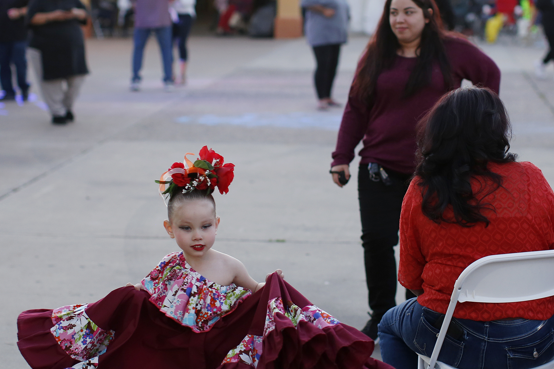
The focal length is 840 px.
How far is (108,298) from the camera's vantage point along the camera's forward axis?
2630mm

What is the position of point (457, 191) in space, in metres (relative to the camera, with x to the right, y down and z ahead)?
(0.58, 0.02, 2.70)

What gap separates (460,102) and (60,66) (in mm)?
7355

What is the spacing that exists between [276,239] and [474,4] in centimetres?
1671

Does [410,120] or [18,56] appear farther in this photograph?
[18,56]

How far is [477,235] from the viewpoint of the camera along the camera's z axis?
2.70m

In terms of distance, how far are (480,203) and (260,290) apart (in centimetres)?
76

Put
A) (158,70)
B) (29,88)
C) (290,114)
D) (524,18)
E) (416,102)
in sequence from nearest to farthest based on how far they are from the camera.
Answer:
(416,102) < (290,114) < (29,88) < (158,70) < (524,18)

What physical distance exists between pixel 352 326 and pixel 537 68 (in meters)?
12.3

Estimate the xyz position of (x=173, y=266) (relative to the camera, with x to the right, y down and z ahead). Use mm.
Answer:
(-332, 265, 2729)

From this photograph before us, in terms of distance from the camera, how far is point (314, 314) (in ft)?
8.36

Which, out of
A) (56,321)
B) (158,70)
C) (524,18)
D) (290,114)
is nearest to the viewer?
(56,321)

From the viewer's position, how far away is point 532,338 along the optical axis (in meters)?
2.72

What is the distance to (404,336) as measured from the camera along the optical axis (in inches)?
116

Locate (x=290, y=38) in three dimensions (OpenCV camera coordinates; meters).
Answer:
(0.35, -3.81, 21.97)

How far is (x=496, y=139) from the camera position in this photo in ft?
9.02

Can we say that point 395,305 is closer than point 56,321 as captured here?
No

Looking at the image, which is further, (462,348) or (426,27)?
(426,27)

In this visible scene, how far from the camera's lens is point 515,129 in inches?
377

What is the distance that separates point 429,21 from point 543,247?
148 cm

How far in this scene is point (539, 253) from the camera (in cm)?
255

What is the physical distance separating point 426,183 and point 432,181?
0.03 metres

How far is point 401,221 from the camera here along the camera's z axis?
289 centimetres
